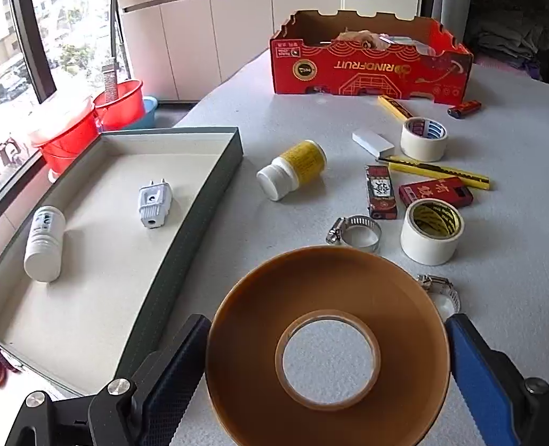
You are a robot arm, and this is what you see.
Query: From this vantage point, how far off is the white plug at (153, 203)? Report lengths in inches.
Result: The white plug at (153, 203) sits about 11.4in away.
Query: From this vantage point, how far off is the brown tape roll at (328, 363)? Report lengths in inches.
Result: The brown tape roll at (328, 363) sits about 7.7in away.
Query: From this vantage point, how far off is the spot at (132, 281)? Report lengths in inches.
Result: The spot at (132, 281) sits about 10.0in away.
